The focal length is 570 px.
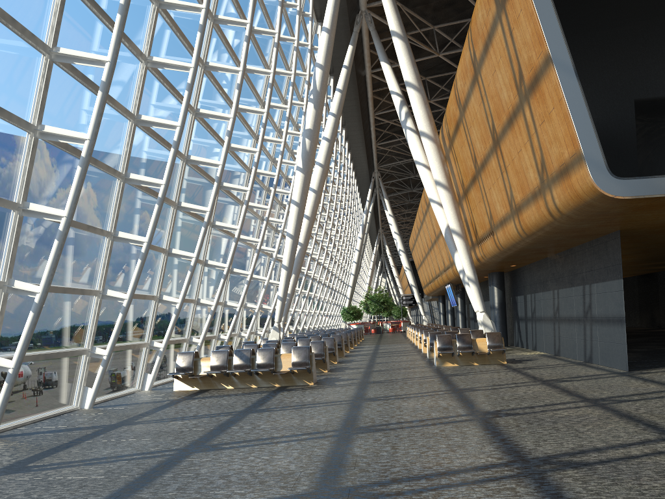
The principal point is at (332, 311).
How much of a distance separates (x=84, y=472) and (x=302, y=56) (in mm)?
21062

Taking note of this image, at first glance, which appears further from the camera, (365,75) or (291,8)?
(365,75)

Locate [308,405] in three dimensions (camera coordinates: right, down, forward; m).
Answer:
(-0.40, 1.59, 9.69)

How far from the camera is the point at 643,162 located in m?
16.5

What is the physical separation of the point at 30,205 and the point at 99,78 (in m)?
2.77

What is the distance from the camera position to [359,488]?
15.8 feet

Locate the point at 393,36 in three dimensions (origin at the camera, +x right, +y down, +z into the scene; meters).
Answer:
(1.97, -8.94, 18.59)

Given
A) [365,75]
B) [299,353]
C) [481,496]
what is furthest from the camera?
[365,75]

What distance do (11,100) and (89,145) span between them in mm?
1067

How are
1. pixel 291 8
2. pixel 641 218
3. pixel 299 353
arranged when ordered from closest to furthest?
pixel 641 218 → pixel 299 353 → pixel 291 8

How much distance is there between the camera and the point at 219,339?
18.9 metres

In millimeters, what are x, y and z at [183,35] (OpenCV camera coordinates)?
(-3137, -5812, 12051)

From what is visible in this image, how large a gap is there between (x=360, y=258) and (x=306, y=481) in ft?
167

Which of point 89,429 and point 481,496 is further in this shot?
point 89,429

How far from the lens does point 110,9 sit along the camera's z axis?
9.40m

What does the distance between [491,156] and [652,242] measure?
5053mm

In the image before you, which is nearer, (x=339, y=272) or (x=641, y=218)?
(x=641, y=218)

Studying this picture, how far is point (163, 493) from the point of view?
4.95 metres

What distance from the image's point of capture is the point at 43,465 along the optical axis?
6266 mm

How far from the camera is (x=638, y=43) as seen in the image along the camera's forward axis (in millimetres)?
14400

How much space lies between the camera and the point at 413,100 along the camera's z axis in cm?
1886

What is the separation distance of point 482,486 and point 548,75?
23.6 feet

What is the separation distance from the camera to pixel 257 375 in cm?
1297
